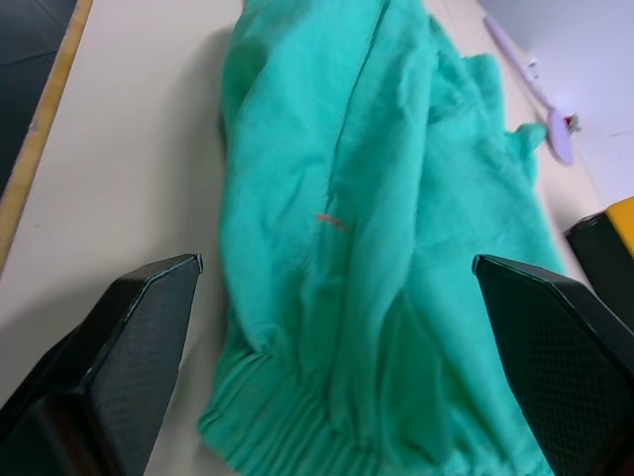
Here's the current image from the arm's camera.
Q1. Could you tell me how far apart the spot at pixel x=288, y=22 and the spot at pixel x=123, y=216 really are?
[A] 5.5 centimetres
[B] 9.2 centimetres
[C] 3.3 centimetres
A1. B

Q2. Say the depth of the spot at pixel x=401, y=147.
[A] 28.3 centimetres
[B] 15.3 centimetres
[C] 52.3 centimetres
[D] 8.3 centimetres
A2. B

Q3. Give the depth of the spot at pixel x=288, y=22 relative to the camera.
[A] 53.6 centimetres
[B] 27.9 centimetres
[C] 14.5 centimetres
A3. C

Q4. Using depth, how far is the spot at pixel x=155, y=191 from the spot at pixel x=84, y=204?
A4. 2.1 centimetres

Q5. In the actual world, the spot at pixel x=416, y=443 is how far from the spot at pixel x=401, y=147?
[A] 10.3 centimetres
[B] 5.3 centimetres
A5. A

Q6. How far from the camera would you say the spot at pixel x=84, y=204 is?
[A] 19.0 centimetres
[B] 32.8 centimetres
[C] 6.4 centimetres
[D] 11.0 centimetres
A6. D

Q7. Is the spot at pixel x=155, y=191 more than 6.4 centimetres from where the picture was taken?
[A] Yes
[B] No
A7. A

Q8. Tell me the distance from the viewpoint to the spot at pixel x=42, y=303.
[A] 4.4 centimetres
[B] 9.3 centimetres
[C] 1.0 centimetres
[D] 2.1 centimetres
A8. B

